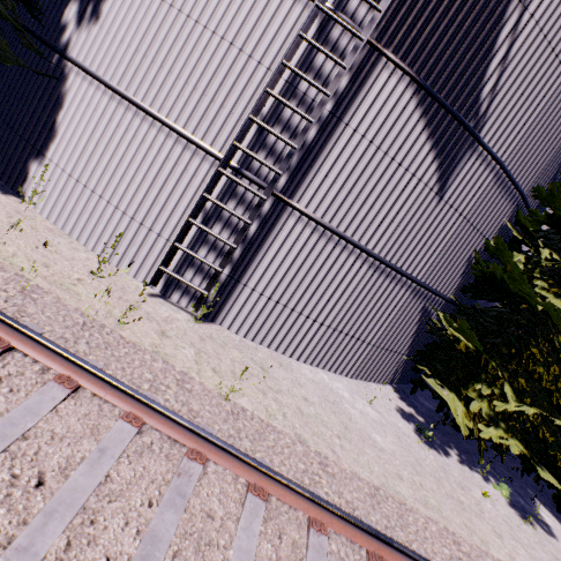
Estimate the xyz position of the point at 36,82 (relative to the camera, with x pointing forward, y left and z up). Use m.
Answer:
(7.40, 4.71, 3.88)

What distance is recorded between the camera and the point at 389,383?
997cm

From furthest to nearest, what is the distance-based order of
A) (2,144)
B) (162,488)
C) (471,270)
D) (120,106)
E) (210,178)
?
1. (471,270)
2. (2,144)
3. (120,106)
4. (210,178)
5. (162,488)

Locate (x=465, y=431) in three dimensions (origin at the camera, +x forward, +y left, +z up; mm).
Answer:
(7692, -3924, -3146)

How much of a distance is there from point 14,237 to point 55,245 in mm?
609

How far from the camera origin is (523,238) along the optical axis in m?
8.44

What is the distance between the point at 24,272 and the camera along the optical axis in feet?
18.5

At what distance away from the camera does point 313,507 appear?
14.1 ft

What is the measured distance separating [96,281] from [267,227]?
3013mm

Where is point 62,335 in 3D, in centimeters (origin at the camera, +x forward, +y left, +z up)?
(475, 257, -63)

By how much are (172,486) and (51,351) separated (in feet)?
6.13

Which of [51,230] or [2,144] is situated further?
[2,144]

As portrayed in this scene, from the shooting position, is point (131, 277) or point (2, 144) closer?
point (131, 277)

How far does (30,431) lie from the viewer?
11.6 feet

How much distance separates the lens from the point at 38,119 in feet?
24.2

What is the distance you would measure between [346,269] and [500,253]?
3945 mm

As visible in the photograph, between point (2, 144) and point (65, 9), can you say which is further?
point (2, 144)

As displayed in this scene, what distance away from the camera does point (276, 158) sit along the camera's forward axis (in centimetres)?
656

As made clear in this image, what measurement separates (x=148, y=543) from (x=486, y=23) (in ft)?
28.5

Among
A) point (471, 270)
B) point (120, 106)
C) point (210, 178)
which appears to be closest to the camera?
point (210, 178)

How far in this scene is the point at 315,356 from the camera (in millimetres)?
8197

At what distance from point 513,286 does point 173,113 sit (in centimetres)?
782

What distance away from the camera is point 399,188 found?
697 centimetres
